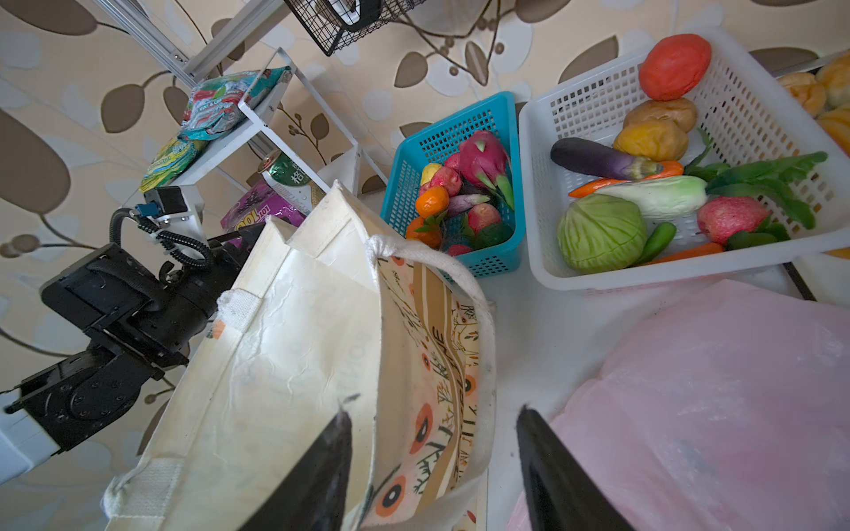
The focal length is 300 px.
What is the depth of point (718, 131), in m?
0.381
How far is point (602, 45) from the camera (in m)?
0.470
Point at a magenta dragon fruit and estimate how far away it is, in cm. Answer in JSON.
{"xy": [485, 161], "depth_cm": 53.3}
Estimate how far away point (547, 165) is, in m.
0.497
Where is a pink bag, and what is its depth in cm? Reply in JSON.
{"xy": [692, 425], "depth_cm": 25.3}
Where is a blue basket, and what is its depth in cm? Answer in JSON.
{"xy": [426, 148], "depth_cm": 66.1}
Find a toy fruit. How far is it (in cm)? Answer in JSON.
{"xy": [677, 61], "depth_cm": 37.8}
